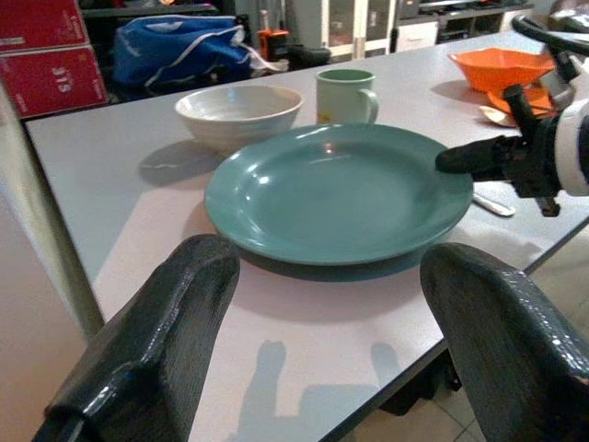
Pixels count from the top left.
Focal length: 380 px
How far from the camera would you say the spot at pixel x=129, y=96 is?
I'd estimate 75.1 cm.
How far from the camera would you say the spot at pixel x=374, y=96 is?
I'd estimate 45.6 cm.
How far from the camera would you say the spot at pixel x=357, y=228 is?
I'd estimate 31.0 cm.
How far from the camera would you say the spot at pixel x=19, y=235 is?
I'd estimate 20.1 cm.
How far from the camera would you say the spot at pixel x=302, y=402 is?
I'd estimate 19.7 cm.
How far from the camera would you say the spot at pixel x=252, y=35 is?
I'd estimate 105.7 cm.
